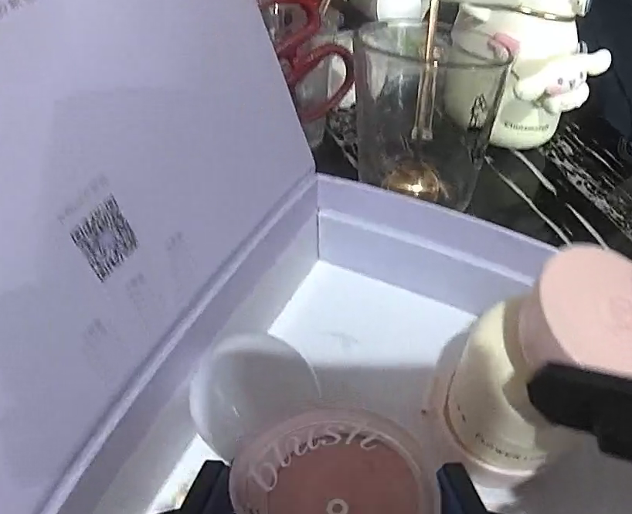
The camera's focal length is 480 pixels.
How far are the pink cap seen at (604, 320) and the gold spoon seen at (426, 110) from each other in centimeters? 15.3 centimetres
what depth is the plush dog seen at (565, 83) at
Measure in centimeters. 29.0 centimetres
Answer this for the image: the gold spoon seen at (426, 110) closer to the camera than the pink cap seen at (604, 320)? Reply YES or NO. NO
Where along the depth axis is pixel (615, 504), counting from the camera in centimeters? 15.7 centimetres
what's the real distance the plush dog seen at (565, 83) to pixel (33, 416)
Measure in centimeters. 35.5 centimetres
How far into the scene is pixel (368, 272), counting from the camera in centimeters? 25.1 centimetres
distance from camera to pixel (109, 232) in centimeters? 13.4 centimetres
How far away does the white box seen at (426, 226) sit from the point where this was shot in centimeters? 21.9 centimetres
